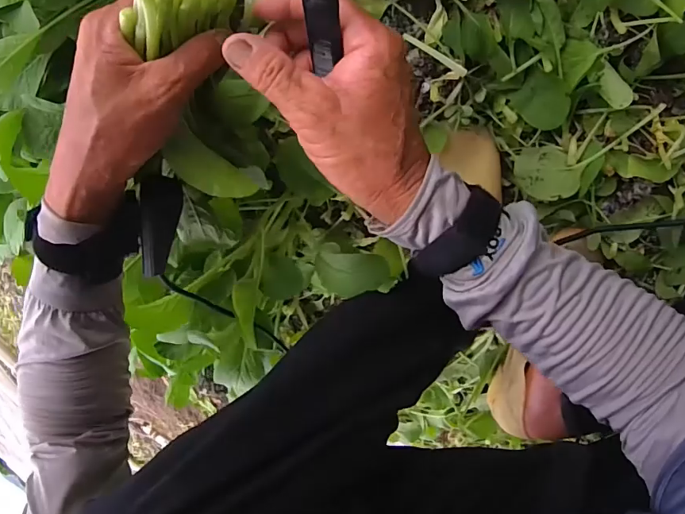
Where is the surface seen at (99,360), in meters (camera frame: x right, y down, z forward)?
(-0.169, 0.079, 0.309)

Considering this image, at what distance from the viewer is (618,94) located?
34.3 cm

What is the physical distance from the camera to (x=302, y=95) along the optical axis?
24.0 cm

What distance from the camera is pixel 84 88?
0.737 feet

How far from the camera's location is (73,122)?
22.9 cm

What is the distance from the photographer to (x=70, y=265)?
0.842ft

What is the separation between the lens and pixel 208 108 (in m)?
0.318

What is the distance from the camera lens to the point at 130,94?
226mm

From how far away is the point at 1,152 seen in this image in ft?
1.254

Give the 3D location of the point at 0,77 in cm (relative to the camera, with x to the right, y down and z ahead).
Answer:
(-31.7, -14.6, 34.1)

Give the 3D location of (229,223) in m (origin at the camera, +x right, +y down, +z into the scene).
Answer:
(-0.089, -0.025, 0.380)

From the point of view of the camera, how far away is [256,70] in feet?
0.782
